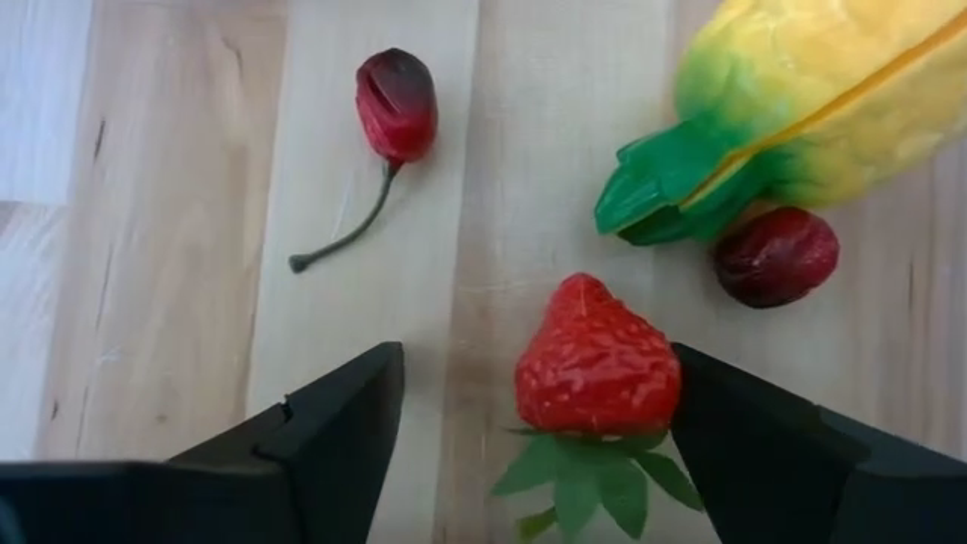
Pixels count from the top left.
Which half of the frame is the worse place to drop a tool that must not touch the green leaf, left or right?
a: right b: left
a
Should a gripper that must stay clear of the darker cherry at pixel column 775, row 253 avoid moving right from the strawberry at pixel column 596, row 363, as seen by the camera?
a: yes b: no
a
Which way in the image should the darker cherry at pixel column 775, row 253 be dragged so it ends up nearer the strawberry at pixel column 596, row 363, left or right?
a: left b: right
a
